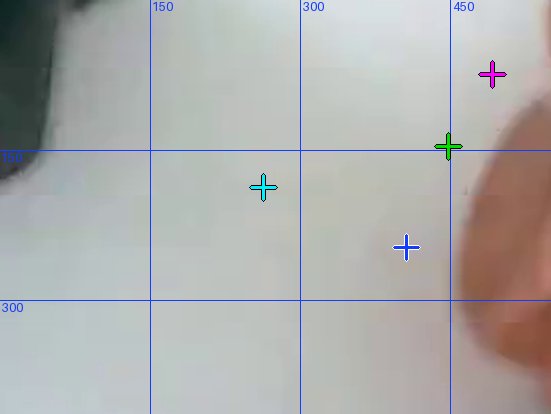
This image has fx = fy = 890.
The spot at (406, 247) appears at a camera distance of 13.6 cm.
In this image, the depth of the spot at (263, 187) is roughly 13.5 cm.
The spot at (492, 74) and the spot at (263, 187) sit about 3.7 cm from each other.
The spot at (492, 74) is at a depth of 12.9 cm.
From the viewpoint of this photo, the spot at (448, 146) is 13.1 cm away.
